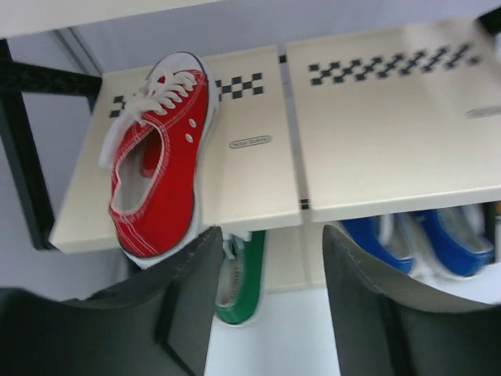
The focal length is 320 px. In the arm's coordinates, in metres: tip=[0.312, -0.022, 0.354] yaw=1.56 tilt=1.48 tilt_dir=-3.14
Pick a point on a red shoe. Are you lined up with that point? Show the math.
Red shoe: pixel (153, 144)
Where the gripper would land if lowered vertically: (303, 352)
Error right in the image ~ -0.108 m
Error up in the image ~ 0.119 m
Image right, in the arm's axes = (cos(yaw), sin(yaw)) = (cos(1.56), sin(1.56)) = (0.011, 1.000)
Image up, in the arm's axes = (-sin(yaw), cos(yaw)) = (-1.000, 0.011)
Move = error right * image right + error up * image up = -0.108 * (0.011, 1.000) + 0.119 * (-1.000, 0.011) = (-0.120, -0.107) m
Goal = tip + move = (0.312, -0.022) + (-0.120, -0.107) = (0.192, -0.129) m
Distance to move = sqrt((-0.120)**2 + (-0.107)**2) = 0.161 m
Lined up (within 0.02 m)? 0.161 >= 0.02, so no
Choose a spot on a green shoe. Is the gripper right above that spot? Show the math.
Green shoe: pixel (240, 278)
Where the gripper would land if lowered vertically: (303, 352)
Error right in the image ~ -0.071 m
Error up in the image ~ 0.070 m
Image right, in the arm's axes = (cos(yaw), sin(yaw)) = (cos(1.56), sin(1.56)) = (0.011, 1.000)
Image up, in the arm's axes = (-sin(yaw), cos(yaw)) = (-1.000, 0.011)
Move = error right * image right + error up * image up = -0.071 * (0.011, 1.000) + 0.070 * (-1.000, 0.011) = (-0.071, -0.070) m
Goal = tip + move = (0.312, -0.022) + (-0.071, -0.070) = (0.241, -0.092) m
Distance to move = sqrt((-0.071)**2 + (-0.070)**2) = 0.100 m
Lined up (within 0.02 m)? 0.100 >= 0.02, so no
